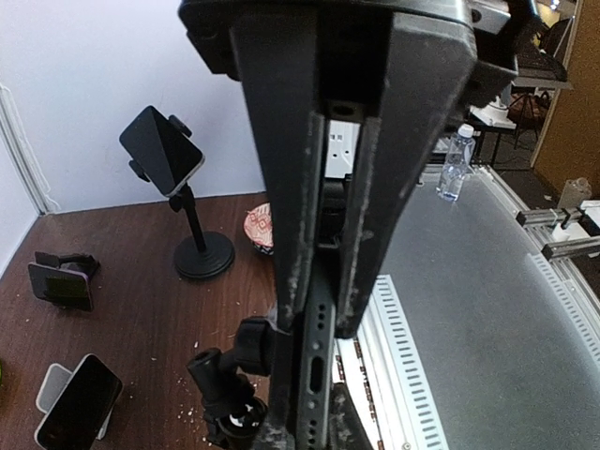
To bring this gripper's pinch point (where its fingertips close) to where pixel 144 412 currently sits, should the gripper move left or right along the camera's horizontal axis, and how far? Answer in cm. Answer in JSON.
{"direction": "left", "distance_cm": 21.9}

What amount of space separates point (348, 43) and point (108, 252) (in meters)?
0.642

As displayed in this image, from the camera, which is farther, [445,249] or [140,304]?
[445,249]

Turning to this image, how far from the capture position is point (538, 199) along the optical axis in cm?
208.9

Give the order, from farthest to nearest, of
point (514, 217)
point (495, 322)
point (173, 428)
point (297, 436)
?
point (514, 217), point (495, 322), point (173, 428), point (297, 436)

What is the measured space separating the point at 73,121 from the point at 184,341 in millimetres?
574

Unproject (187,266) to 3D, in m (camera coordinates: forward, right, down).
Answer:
(0.508, -0.207, 0.055)

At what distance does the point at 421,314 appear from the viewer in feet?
1.516

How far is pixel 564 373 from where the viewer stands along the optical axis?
1.176ft

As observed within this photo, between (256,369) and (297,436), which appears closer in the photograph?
(297,436)

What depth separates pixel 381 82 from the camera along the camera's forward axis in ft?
0.192

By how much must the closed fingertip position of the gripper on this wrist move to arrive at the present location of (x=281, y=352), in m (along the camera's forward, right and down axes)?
(-0.015, -0.008, -0.022)

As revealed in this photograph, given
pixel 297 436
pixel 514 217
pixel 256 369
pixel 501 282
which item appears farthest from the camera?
pixel 514 217

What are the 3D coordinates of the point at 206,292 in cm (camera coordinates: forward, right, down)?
(49.2, -16.7, 9.4)

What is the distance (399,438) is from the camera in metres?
0.323

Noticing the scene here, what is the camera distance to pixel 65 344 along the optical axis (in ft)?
1.281

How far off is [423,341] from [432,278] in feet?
0.419

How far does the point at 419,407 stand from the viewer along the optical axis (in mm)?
352

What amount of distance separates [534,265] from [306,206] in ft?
2.174

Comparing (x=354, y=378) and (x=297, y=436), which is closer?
(x=297, y=436)

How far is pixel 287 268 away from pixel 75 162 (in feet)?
2.702

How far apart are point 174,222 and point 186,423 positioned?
16.11 inches

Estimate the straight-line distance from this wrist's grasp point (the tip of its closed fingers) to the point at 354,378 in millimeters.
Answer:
333

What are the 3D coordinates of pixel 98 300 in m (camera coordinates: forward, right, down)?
(0.463, -0.369, 0.116)

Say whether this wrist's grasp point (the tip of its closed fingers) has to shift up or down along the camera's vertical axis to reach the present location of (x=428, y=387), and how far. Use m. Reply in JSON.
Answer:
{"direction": "down", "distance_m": 0.154}

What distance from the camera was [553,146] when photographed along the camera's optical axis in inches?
84.44

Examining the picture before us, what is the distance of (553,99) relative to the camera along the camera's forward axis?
1984mm
